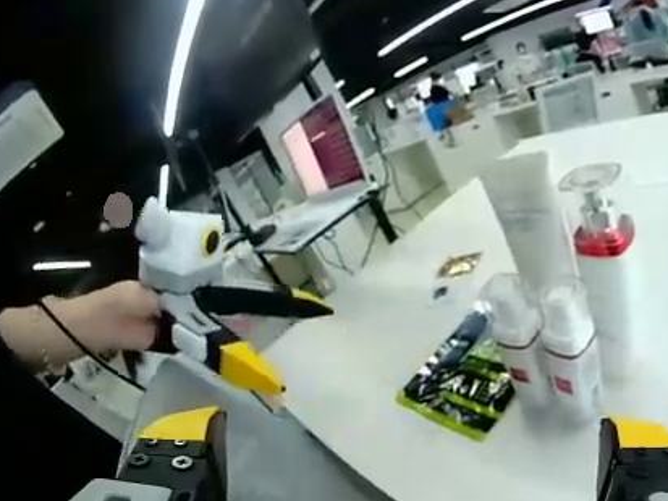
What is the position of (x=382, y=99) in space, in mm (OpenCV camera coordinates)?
(720, -2507, 5218)

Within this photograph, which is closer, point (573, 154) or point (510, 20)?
point (573, 154)

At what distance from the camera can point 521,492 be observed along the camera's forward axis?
6.34 inches

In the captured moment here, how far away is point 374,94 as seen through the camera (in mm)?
5203

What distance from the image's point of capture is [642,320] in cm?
20.7

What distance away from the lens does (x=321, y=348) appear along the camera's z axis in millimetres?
514

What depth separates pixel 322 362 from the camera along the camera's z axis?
1.548ft

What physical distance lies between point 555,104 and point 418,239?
1437mm

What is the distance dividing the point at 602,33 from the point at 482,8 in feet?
6.93

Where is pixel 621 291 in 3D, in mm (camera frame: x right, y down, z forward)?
(175, 25, 154)

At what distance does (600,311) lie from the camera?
0.17m

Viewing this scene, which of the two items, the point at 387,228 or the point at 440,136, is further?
the point at 440,136

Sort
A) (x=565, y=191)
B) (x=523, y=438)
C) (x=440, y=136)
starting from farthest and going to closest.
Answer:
(x=440, y=136) → (x=523, y=438) → (x=565, y=191)

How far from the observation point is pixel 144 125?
144.86 inches

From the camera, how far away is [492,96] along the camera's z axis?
450.4 cm

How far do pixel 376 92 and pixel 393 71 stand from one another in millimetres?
470

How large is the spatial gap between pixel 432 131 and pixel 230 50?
2.62 metres

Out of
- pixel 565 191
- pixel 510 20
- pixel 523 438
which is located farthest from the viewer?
pixel 510 20

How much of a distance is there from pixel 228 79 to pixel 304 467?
3.283 feet

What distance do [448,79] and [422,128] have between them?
2.56m

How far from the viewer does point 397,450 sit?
26.2 centimetres

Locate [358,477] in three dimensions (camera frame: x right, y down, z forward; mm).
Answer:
(14, 214, 271)
